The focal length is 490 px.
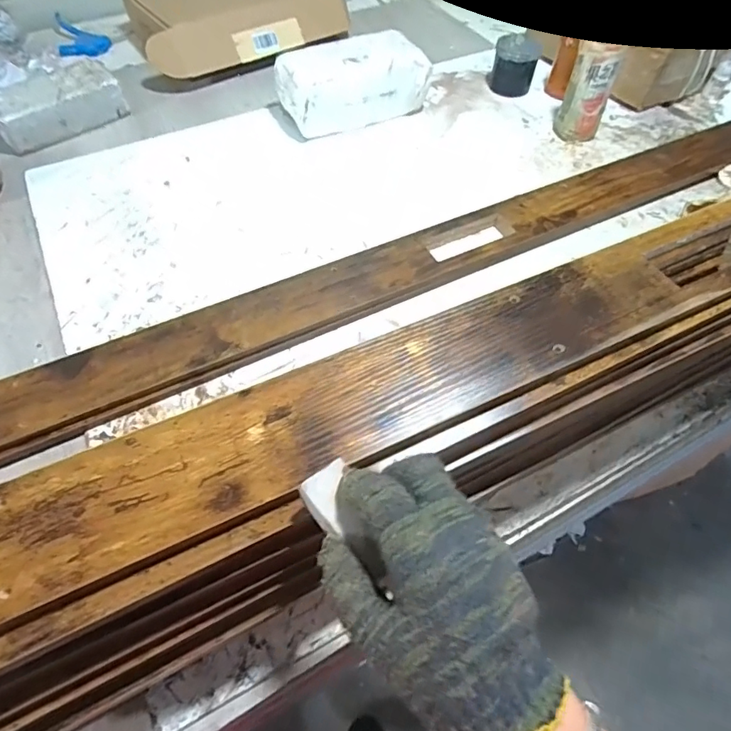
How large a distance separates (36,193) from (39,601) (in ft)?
2.358

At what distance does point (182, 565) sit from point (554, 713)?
21.1cm

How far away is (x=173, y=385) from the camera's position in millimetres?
557

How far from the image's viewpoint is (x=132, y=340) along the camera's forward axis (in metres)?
0.579

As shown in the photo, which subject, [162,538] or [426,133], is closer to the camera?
[162,538]

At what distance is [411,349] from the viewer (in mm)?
368

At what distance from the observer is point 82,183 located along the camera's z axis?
78.0 cm

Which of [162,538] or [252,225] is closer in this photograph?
[162,538]

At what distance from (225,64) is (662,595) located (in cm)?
159.6

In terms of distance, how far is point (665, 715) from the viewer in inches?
44.44

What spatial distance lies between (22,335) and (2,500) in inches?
15.68

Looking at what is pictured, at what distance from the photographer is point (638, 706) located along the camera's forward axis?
1.124 metres

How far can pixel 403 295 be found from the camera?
628 millimetres

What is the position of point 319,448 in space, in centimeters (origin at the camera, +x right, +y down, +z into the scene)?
(-3.0, 5.4, 32.3)

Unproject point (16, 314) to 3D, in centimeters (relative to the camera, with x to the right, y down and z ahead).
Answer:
(-45.0, -6.5, 63.6)

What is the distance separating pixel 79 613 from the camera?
0.278 m

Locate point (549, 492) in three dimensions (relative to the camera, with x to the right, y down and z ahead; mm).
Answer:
(186, 128, 499)

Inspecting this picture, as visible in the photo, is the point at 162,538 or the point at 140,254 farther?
the point at 140,254

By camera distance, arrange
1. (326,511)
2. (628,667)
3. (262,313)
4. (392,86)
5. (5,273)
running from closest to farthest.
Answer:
(326,511) → (262,313) → (5,273) → (392,86) → (628,667)

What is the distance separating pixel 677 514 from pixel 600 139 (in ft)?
3.459

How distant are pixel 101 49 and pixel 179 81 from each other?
237 mm

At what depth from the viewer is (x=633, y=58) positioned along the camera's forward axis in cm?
86.7

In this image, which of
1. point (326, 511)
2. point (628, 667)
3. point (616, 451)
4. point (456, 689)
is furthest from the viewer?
point (628, 667)
